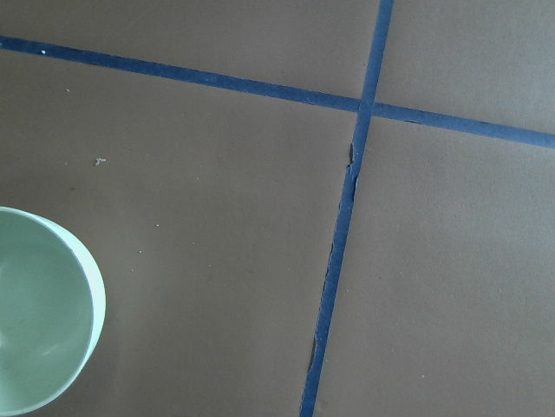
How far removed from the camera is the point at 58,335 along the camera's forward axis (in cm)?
30.2

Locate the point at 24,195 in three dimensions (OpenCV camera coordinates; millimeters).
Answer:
(-199, -10, 314)

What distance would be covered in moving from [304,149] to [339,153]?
0.087 ft

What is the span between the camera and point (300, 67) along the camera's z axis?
0.305 metres

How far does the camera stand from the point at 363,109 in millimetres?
304

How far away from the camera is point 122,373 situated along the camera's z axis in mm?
314

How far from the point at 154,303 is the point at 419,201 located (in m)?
0.218

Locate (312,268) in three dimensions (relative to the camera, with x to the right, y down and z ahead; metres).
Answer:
(0.026, 0.047, 0.307)

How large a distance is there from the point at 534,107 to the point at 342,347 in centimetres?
23.2

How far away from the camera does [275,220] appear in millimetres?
307

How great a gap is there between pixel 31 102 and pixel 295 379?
296 millimetres

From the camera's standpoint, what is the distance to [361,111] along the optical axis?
0.304 m

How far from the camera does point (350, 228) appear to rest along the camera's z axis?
1.003ft

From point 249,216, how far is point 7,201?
19.1cm

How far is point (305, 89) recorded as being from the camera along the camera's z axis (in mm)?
305

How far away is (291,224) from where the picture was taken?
1.008 feet

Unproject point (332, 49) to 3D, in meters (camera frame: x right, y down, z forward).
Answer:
(0.041, -0.120, 0.304)

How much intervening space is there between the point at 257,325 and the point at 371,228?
115 mm
